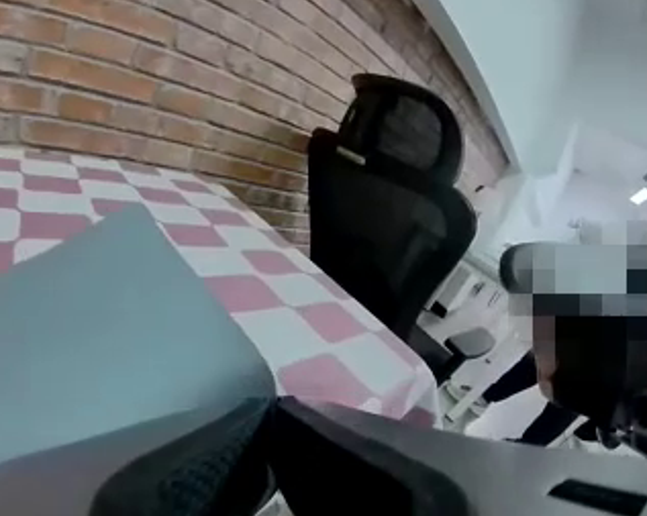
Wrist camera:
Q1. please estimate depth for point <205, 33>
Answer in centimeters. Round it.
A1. 49 cm

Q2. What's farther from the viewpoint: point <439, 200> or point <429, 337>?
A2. point <429, 337>

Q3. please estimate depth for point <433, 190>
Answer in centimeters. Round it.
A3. 51 cm

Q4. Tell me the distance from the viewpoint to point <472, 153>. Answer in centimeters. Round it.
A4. 174 cm

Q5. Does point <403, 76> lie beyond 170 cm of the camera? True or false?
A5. false

